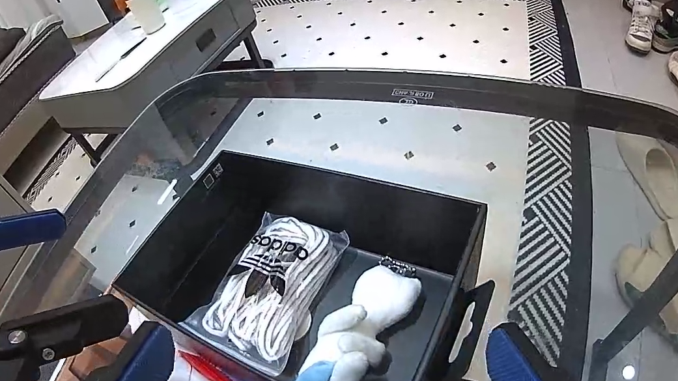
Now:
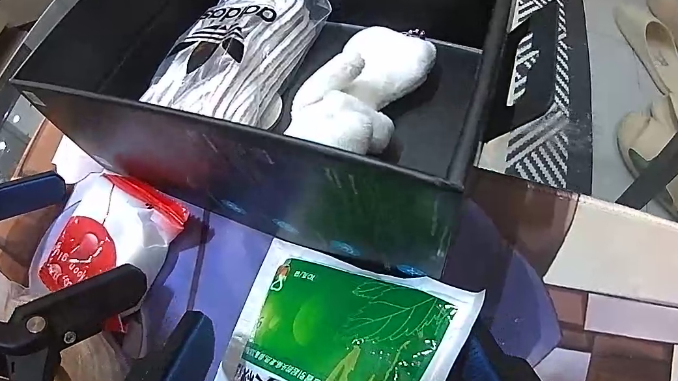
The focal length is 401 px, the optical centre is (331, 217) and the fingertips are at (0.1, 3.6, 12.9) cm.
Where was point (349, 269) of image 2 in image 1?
out of view
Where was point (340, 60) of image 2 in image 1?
[350, 310]
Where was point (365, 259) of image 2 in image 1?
out of view
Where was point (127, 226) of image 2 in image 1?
out of view
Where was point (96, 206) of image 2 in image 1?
out of view
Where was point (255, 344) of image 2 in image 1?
out of view
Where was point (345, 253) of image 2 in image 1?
out of view
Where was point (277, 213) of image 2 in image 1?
out of view
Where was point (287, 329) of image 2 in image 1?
out of view
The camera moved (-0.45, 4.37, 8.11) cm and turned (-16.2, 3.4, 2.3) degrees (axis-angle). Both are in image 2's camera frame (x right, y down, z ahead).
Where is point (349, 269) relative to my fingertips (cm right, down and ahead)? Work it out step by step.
Match in image 1: out of view, so can't triangulate
Depth by eye ≈ 12.8 cm
Right of the camera = (x − centre x) × depth / focal length = (349 − 331) × 12.8 / 401 = 0.6 cm
Down from the camera = (y − centre y) × depth / focal length = (269 − 217) × 12.8 / 401 = 1.7 cm
Offset = (right, down, depth) − fingertips = (0.6, 1.7, 12.8) − (0.1, 3.6, 12.9) = (0.5, -1.9, -0.1) cm
Would closing now pinch that exact spot? no
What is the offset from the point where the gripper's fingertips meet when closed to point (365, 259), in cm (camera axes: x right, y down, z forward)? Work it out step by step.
Match in image 1: out of view, so can't triangulate
Depth by eye ≈ 12.3 cm
Right of the camera = (x − centre x) × depth / focal length = (365 − 331) × 12.3 / 401 = 1.0 cm
Down from the camera = (y − centre y) × depth / focal length = (259 − 217) × 12.3 / 401 = 1.3 cm
Offset = (right, down, depth) − fingertips = (1.0, 1.3, 12.3) − (0.1, 3.6, 12.9) = (0.9, -2.3, -0.6) cm
Would closing now pinch that exact spot? no
